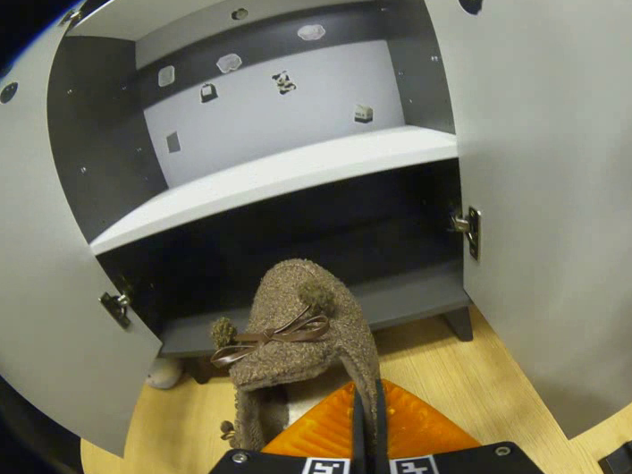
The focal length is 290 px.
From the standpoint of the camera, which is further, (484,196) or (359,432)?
(484,196)

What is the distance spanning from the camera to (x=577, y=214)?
0.116 m

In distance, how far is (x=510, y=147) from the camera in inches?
6.52

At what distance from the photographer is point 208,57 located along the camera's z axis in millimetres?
431

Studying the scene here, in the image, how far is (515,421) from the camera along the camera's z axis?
0.737 ft

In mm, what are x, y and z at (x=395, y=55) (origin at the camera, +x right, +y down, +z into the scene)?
(121, -365, 391)

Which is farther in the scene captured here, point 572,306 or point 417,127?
point 417,127

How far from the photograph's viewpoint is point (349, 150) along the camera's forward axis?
13.09 inches

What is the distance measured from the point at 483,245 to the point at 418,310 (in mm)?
126

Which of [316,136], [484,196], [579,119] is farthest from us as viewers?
[316,136]

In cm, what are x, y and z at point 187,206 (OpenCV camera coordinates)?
(-14.4, -3.9, 29.4)

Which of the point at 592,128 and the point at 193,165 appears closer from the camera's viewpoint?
the point at 592,128

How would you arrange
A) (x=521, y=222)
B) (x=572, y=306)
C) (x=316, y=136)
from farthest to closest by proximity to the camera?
(x=316, y=136) > (x=521, y=222) > (x=572, y=306)

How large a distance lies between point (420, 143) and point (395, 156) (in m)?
0.050

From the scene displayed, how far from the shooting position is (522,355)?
0.662 ft

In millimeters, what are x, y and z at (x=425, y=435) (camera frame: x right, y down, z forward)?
(35, 81, 74)

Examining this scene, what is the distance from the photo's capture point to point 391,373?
0.378 meters

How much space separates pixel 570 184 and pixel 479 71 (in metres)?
0.126

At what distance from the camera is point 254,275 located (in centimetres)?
50.6

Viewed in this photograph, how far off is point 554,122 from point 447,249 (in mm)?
329

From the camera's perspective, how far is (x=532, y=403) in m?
0.235

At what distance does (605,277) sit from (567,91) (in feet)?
0.410

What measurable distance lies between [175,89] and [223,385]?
65.0 centimetres
